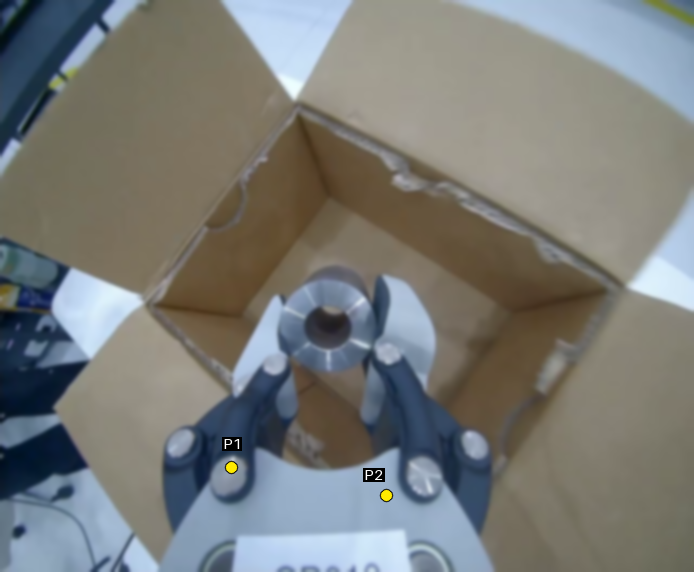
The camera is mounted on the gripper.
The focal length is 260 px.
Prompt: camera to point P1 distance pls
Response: ~60 mm

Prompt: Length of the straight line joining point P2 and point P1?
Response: ~36 mm

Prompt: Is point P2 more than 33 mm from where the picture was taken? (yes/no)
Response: Yes

